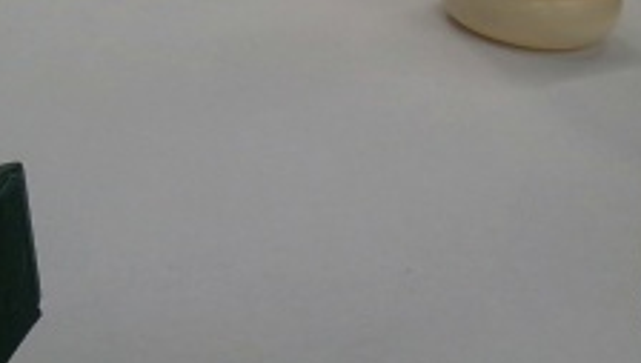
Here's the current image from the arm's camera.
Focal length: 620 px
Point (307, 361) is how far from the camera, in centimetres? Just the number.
17.0
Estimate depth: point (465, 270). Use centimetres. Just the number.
20.7
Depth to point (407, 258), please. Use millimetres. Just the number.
209
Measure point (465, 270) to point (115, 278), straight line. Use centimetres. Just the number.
11.1
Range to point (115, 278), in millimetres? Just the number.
185
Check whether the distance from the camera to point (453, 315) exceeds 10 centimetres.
Yep.
